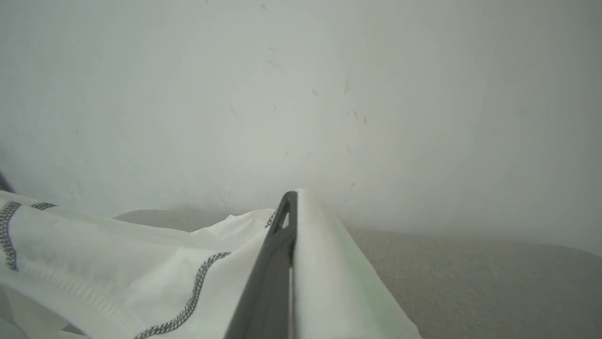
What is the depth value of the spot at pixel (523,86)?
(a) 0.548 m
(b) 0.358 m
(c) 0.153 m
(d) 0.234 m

b

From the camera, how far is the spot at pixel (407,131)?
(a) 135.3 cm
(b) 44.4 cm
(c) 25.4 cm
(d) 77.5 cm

b

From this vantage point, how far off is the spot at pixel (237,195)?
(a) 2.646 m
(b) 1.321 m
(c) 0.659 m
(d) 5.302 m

c

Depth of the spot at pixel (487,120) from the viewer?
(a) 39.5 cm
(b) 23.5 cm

a

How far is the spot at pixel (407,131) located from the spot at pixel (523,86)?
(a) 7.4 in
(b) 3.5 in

a

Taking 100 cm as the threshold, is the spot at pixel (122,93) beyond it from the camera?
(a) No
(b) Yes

a

